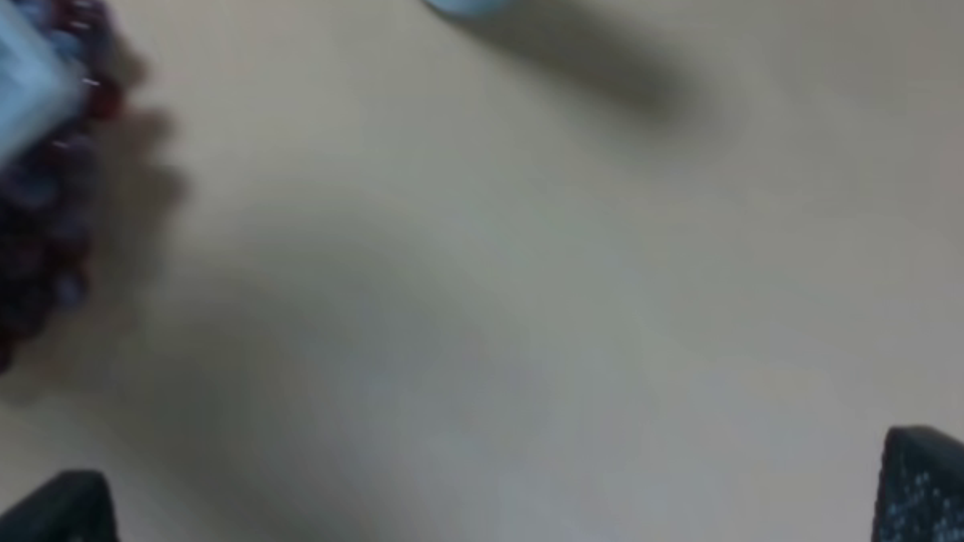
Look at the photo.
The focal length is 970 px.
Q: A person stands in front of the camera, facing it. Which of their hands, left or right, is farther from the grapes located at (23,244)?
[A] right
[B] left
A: [B] left
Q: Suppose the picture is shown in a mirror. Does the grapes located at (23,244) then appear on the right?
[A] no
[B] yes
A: [B] yes
